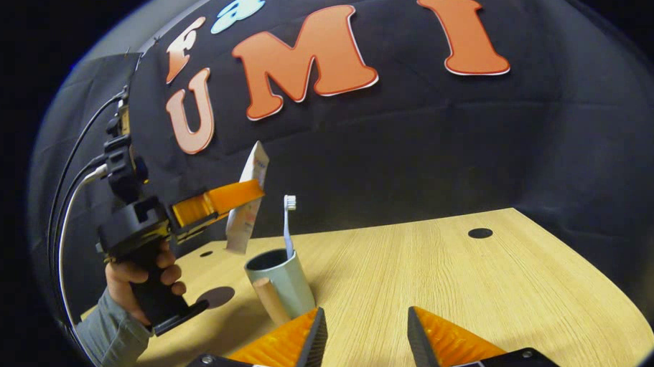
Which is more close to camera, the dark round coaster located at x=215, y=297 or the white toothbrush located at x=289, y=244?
The white toothbrush

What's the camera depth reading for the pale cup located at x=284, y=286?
0.260 m

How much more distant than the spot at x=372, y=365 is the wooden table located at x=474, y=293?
0.061 m

